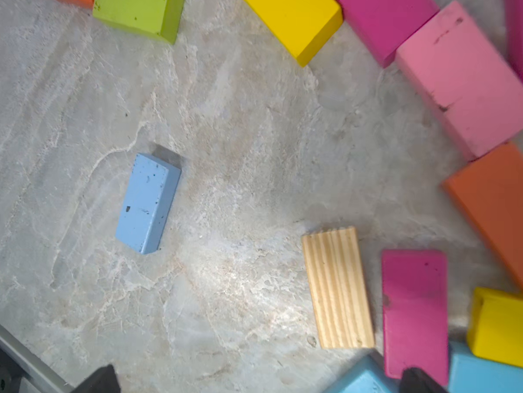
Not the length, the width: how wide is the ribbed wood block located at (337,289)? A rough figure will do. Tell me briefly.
My estimate is 0.03 m.
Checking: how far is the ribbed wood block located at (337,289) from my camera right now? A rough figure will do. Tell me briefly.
Roughly 0.16 m from the viewpoint.
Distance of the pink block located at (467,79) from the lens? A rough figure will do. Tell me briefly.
Maybe 0.13 m.
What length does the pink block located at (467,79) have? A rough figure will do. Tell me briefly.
It comes to about 0.06 m.
